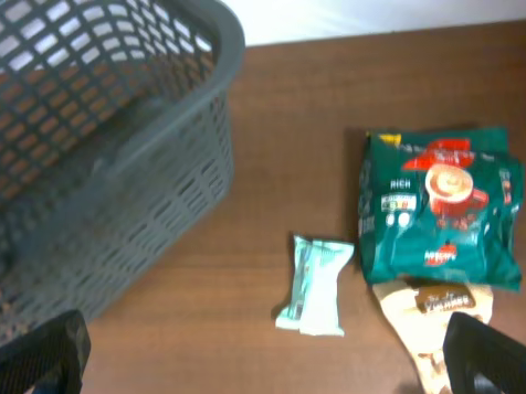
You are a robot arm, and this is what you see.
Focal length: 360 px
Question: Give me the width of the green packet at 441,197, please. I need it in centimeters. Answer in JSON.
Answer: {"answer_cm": 19.5}

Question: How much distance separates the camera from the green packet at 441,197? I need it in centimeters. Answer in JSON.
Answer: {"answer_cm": 44.2}

